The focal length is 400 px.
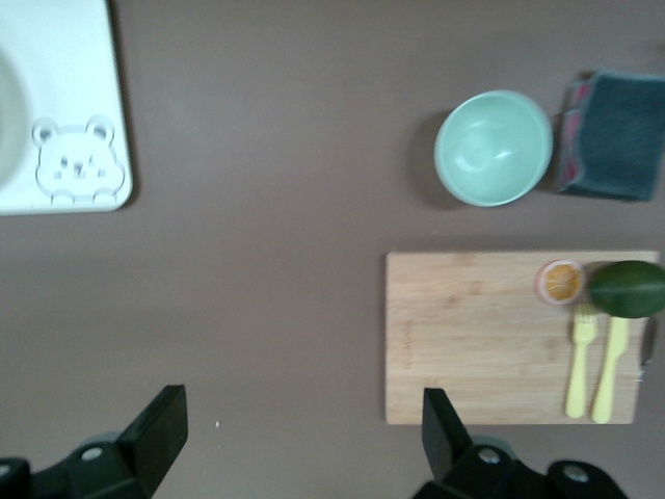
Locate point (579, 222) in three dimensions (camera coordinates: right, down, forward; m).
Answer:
(0.304, -0.035, 0.497)

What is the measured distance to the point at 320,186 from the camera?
0.50 metres

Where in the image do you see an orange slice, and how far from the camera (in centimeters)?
(561, 282), 49.5 centimeters

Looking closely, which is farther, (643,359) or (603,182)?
(643,359)

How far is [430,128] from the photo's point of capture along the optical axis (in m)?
0.48

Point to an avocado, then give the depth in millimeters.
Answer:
(629, 288), 441 millimeters

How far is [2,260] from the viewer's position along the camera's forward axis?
538mm

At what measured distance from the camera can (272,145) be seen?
495mm

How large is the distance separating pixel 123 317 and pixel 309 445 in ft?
1.03

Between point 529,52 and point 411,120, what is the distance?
15.3cm

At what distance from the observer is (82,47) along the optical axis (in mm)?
478

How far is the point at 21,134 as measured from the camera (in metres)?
0.50

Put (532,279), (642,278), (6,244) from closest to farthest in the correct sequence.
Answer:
1. (642,278)
2. (532,279)
3. (6,244)

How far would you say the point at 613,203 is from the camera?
1.609ft

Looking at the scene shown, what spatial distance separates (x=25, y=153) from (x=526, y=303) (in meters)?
0.66

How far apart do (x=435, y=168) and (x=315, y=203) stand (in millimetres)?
154

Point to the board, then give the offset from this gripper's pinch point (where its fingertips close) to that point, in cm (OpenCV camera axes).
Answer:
(478, 334), offset (19.6, 4.7, 35.3)

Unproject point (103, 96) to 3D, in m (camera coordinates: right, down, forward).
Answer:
(-0.284, -0.190, 0.487)

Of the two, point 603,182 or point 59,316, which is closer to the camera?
point 603,182

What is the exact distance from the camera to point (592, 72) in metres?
0.46
